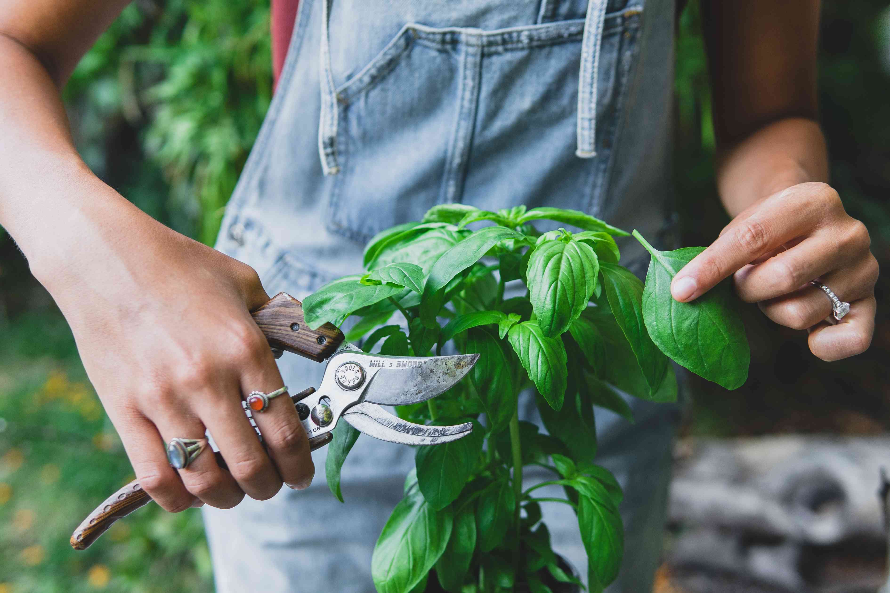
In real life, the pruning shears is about 7.8 inches long.
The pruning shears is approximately 2.7 inches in width.
